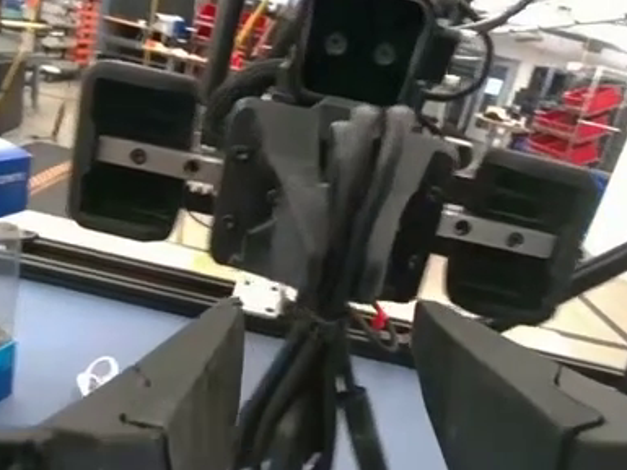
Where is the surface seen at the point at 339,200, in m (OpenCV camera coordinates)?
(0.005, -0.007, 0.108)

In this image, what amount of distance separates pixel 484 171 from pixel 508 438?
11.6cm

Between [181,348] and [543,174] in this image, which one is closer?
[181,348]

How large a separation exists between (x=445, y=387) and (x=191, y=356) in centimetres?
4.4

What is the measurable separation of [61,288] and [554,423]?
61.8 cm

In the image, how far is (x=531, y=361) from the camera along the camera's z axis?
0.079 meters

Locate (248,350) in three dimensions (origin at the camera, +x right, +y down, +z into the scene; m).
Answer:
(-0.070, 0.123, 0.561)

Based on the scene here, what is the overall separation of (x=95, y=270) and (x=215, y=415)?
1.947 ft

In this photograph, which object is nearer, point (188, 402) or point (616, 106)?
point (188, 402)

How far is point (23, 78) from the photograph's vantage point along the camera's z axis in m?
4.159

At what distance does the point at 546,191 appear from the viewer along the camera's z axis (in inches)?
7.13

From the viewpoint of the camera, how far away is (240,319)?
10.1 cm

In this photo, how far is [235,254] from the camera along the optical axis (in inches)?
6.23

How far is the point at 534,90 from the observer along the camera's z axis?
426.3cm

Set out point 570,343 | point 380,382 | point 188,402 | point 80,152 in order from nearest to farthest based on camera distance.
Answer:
point 188,402
point 80,152
point 380,382
point 570,343

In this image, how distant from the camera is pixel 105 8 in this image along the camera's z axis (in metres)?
4.331

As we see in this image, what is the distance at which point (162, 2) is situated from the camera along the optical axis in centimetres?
429.5

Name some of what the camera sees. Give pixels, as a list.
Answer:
- cable (303, 404)
